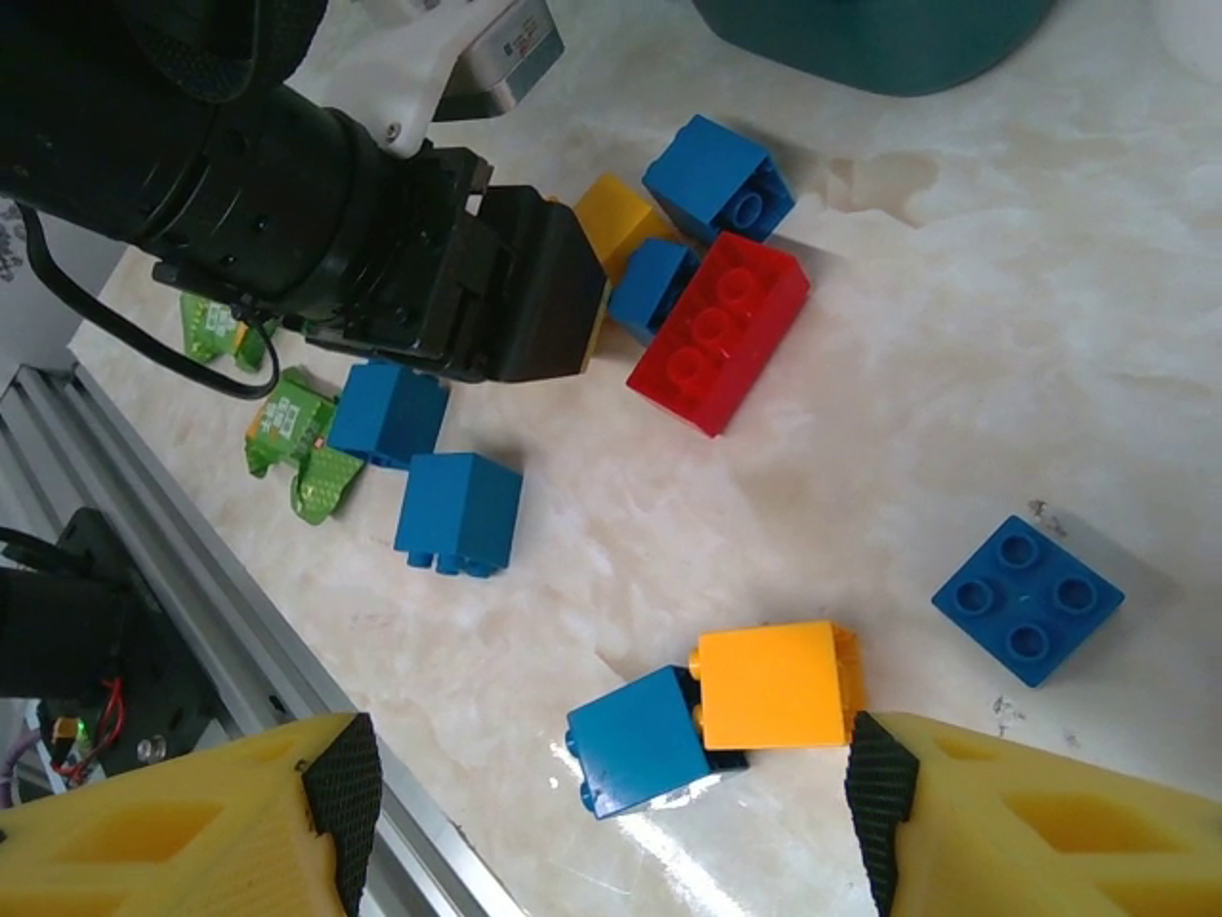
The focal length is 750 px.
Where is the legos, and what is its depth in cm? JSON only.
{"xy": [459, 512], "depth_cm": 27.3}
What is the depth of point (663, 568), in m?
0.26
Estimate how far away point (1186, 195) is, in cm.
21.3
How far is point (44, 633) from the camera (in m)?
0.36
